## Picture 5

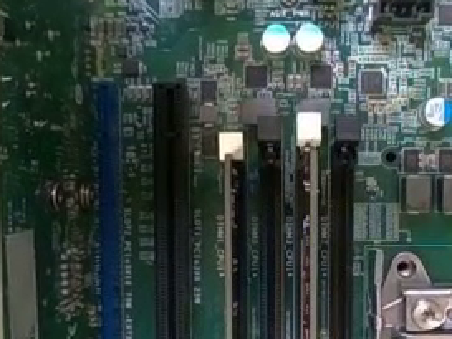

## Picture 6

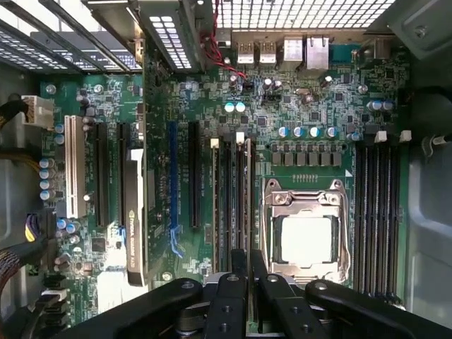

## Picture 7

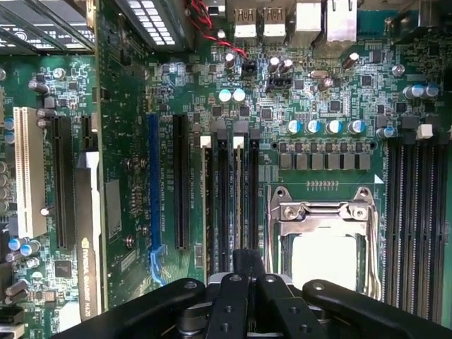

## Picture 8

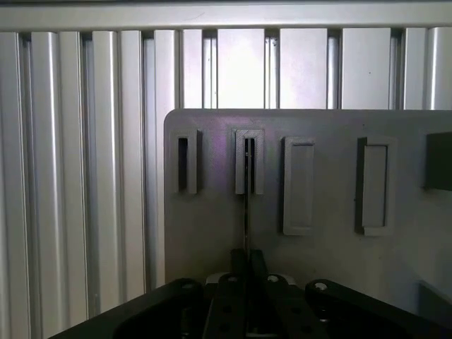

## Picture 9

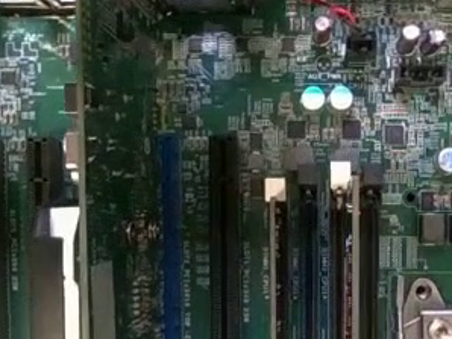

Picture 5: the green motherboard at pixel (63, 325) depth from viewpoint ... 6.0 inches
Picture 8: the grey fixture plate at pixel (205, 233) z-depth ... 6.9 inches
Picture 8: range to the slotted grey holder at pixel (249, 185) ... 6.1 inches
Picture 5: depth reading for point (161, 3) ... 7.7 inches
